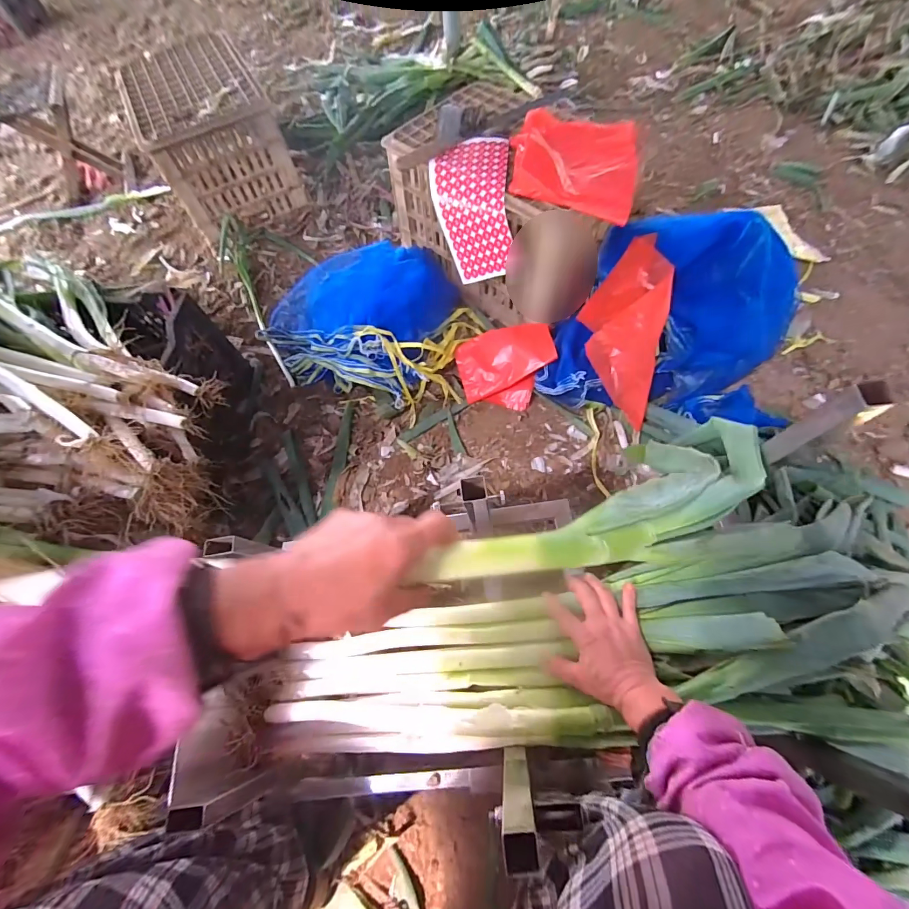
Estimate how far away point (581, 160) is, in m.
0.757
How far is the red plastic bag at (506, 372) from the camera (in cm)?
91.4
